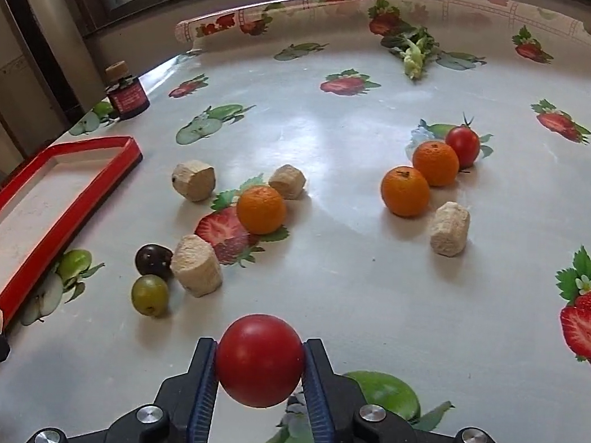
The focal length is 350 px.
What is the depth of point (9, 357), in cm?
23.3
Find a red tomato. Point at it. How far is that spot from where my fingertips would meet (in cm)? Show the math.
Where the fingertips would meet: pixel (260, 355), depth ≈ 12.9 cm
Red tomato: pixel (259, 363), depth ≈ 10.1 cm
Forward = object depth - fingertip depth = 10.1 - 12.9 = -2.8 cm
Right of the fingertips ≈ -0.1 cm
Down from the fingertips ≈ -0.5 cm
Total distance = √(forward² + right² + down²) = √((-2.8)² + (-0.1)² + (-0.5)²) = 2.8 cm
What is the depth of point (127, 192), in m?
0.339
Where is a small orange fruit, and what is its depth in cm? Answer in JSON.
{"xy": [403, 187], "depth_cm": 20.9}
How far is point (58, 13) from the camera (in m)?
1.365
